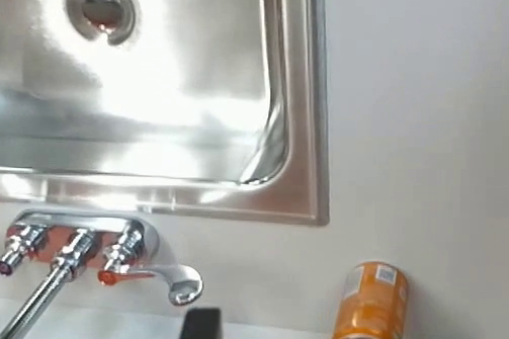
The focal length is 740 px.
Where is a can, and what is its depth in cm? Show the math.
Pixel: (371, 310)
Edges: (337, 317), (403, 327)
Size in pixels = √((403 - 337)² + (327 - 317)²) = 67 px
Actual size ≈ 5.5 cm
Depth = focal length × actual size / size in pixels = 740 × 5.5 / 67 = 60.7 cm
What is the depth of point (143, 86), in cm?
72.8
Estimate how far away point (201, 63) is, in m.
0.691
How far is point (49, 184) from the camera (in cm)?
70.9
